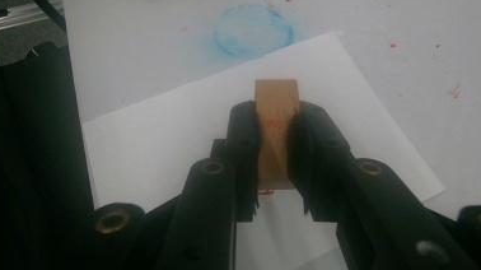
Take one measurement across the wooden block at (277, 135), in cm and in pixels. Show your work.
Actual size ≈ 4.3 cm
Endpoints: (277, 79), (277, 189)
Size in pixels = 189 - 79 = 110 px
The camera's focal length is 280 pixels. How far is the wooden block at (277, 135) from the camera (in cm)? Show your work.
Depth = focal length · actual size / size in pixels = 280 · 4.3 / 110 = 10.9 cm
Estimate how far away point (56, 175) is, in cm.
13.8
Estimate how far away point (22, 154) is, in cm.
14.6
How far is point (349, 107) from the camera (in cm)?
14.8
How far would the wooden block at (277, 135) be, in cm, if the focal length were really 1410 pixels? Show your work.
Depth = focal length · actual size / size in pixels = 1410 · 4.3 / 110 = 55.1 cm
